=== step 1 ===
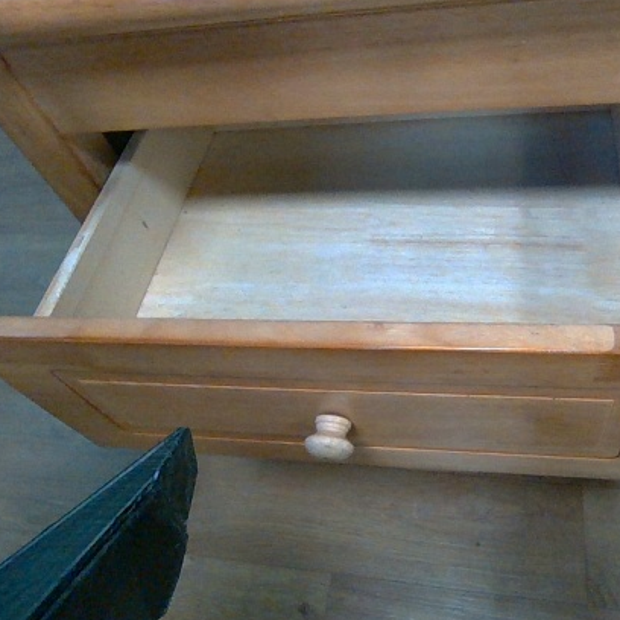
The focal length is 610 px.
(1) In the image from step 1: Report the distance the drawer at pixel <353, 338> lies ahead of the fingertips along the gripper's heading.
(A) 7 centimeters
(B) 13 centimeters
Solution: (B) 13 centimeters
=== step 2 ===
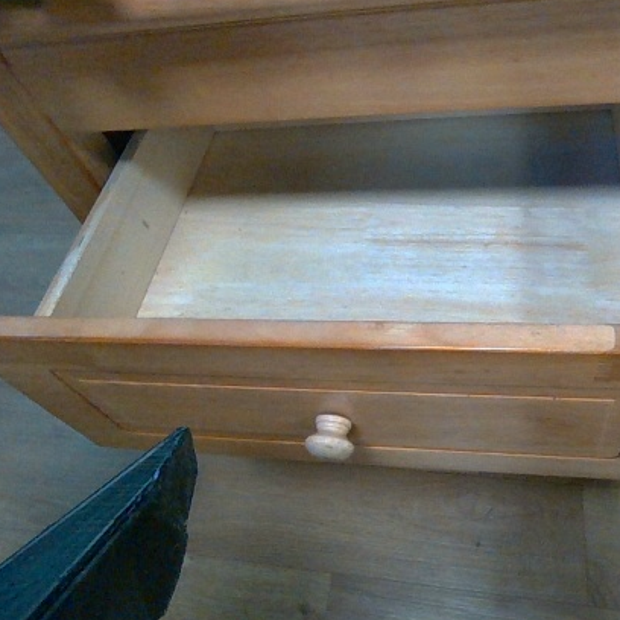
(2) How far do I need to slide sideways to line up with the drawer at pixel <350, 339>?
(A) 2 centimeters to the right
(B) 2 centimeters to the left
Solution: (B) 2 centimeters to the left
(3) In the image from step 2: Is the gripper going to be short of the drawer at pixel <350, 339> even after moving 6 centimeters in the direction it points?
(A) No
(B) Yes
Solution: (B) Yes
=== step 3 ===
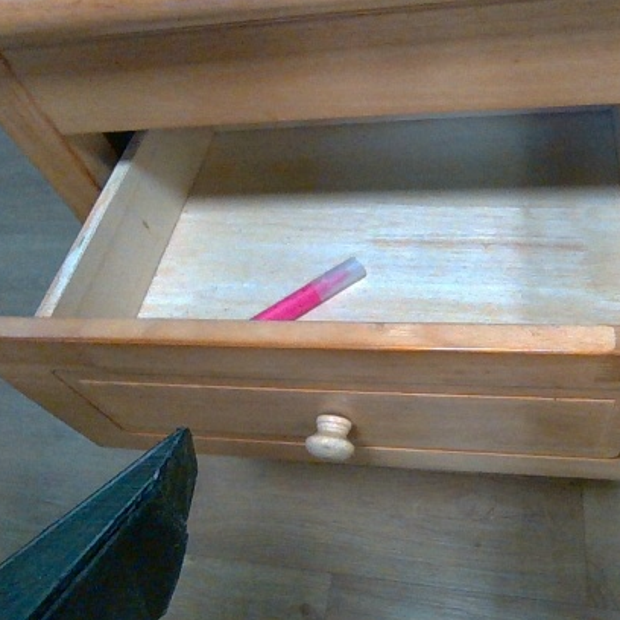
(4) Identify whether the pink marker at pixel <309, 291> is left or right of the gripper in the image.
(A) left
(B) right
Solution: (A) left
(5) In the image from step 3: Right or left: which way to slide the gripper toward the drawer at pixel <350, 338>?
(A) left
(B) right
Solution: (A) left
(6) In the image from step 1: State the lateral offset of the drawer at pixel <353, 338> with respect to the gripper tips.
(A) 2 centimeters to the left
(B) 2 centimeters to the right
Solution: (A) 2 centimeters to the left
